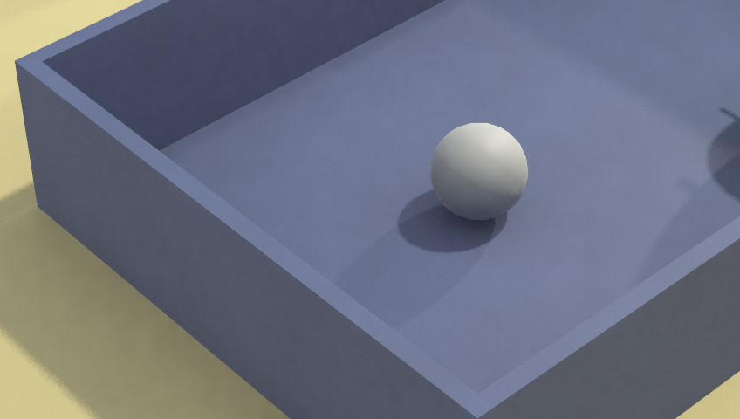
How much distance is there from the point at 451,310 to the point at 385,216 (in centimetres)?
6.2

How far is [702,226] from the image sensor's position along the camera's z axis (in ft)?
2.557

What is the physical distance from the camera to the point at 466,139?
0.762 meters

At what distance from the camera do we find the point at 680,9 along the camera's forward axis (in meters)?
0.899

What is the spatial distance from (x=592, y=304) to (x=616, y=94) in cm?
13.8

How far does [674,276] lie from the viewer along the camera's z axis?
65.0cm

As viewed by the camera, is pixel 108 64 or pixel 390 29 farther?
pixel 390 29

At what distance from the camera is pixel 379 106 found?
2.763 feet

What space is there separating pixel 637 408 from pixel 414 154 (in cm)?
18.6

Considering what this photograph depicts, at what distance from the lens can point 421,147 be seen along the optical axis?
82.0 centimetres

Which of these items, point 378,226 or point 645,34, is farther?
point 645,34

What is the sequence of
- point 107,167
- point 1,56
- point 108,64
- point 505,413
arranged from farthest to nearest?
point 1,56 > point 108,64 > point 107,167 > point 505,413

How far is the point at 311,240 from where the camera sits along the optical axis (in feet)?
2.540

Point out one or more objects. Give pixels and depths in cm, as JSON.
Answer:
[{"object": "ball", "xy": [478, 171], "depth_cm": 75.6}]

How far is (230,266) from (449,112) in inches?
7.40

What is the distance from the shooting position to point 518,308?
74.3cm

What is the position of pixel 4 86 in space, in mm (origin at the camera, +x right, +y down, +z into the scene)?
(-165, -55, 860)

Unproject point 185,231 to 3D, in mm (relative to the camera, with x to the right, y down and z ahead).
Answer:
(-68, 8, 700)
